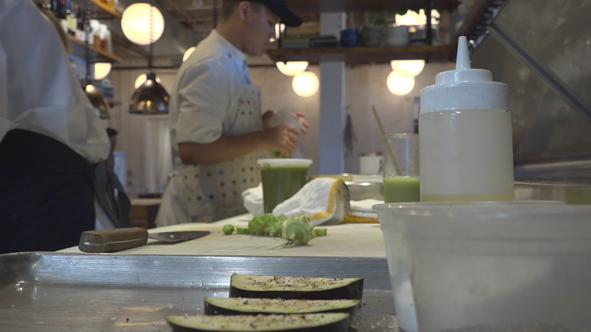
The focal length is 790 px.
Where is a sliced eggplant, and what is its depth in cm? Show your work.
Position in the image: (261, 323)
Opposite edges: (168, 323), (347, 321)
Apparent size = √((347 - 168)² + (323 - 321)²) = 179 px
True size ≈ 12.8 cm
Distance = focal length × true size / apparent size = 790 × 12.8 / 179 = 56.5 cm
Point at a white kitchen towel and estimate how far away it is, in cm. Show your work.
Position in the image: (318, 202)
Opposite edges: (273, 209), (348, 197)
Apparent size = √((348 - 273)² + (209 - 197)²) = 76 px
True size ≈ 12.2 cm
Distance = focal length × true size / apparent size = 790 × 12.2 / 76 = 126.8 cm
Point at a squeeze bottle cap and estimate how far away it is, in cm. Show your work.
Position in the image: (464, 88)
Opposite edges: (421, 91), (505, 84)
Apparent size = √((505 - 421)² + (91 - 84)²) = 84 px
True size ≈ 6.8 cm
Distance = focal length × true size / apparent size = 790 × 6.8 / 84 = 64.0 cm
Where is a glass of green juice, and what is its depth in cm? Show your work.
Position in the image: (405, 170)
Opposite edges: (399, 133), (401, 201)
Apparent size = √((401 - 399)² + (201 - 133)²) = 68 px
True size ≈ 9.3 cm
Distance = focal length × true size / apparent size = 790 × 9.3 / 68 = 108.0 cm
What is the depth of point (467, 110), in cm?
63.7
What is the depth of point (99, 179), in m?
1.592
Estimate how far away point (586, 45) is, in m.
0.967
